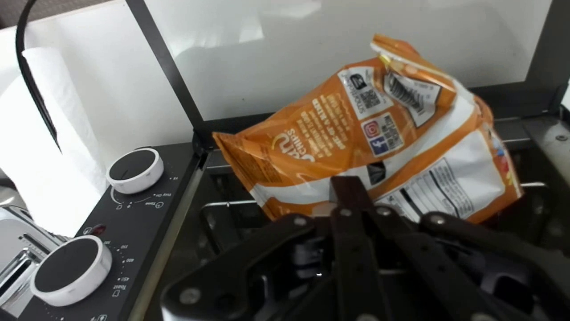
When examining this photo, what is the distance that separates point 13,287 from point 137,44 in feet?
0.952

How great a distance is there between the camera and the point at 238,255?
101 mm

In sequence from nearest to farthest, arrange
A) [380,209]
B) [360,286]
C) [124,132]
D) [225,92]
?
[360,286]
[380,209]
[225,92]
[124,132]

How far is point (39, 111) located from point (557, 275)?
0.392 meters

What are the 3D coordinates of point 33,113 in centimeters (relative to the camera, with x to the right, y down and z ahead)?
(-24.5, -4.8, 31.6)

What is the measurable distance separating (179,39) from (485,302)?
232mm

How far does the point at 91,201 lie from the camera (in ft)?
0.968

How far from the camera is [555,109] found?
0.776 feet

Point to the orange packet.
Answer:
[307, 138]

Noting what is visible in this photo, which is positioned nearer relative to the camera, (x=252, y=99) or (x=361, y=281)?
(x=361, y=281)

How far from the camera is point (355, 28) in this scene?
21.8 cm

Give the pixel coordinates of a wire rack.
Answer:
(229, 203)

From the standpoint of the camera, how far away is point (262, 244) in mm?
106

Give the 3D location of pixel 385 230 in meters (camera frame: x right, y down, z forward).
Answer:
(0.034, 0.024, 0.114)

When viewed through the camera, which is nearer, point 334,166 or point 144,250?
point 334,166

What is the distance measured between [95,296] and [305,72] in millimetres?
202

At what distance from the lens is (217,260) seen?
9.9 cm

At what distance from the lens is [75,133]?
10.85 inches

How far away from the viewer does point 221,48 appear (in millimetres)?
236
